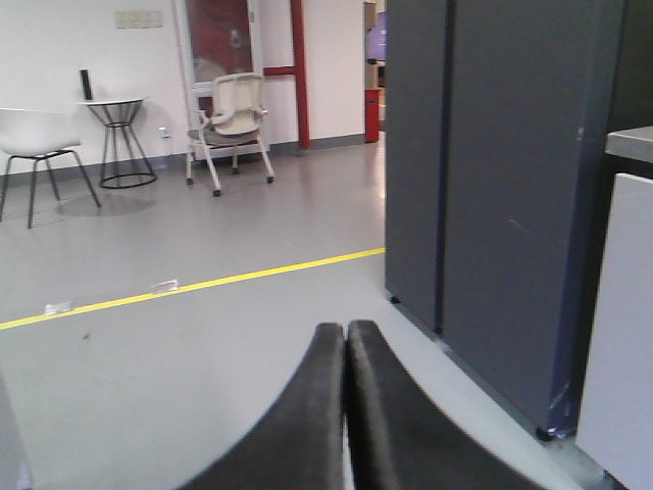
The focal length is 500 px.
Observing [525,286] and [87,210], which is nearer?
[525,286]

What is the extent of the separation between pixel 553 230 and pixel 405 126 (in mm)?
694

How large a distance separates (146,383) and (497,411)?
1.098m

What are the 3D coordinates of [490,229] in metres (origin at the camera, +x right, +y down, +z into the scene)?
(0.480, 0.018, 1.389)

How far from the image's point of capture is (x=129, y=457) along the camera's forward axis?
4.478 ft

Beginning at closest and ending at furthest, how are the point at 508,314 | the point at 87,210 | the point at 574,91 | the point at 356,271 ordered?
the point at 574,91, the point at 508,314, the point at 356,271, the point at 87,210

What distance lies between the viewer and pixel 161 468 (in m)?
1.323

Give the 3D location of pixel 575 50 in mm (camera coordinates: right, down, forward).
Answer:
(530, -350, 1035)

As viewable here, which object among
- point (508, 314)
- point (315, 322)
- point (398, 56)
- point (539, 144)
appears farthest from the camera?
point (315, 322)

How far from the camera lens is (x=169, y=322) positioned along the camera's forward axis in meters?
2.053

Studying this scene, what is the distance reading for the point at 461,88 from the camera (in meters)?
1.410

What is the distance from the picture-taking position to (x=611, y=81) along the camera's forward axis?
103.2 cm

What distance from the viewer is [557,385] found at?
1.251m

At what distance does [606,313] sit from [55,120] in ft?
10.988

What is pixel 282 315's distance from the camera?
2.051 m

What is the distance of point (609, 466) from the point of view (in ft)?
3.624

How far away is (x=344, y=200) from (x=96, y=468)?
8.062 ft

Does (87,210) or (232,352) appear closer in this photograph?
(232,352)

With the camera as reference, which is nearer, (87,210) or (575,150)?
(575,150)

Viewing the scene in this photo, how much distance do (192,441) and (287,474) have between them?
1.503 m

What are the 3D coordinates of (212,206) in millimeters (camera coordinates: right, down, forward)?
(-721, -113, 3556)

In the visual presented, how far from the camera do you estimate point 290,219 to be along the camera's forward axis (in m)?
3.199

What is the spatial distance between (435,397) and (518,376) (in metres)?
0.266
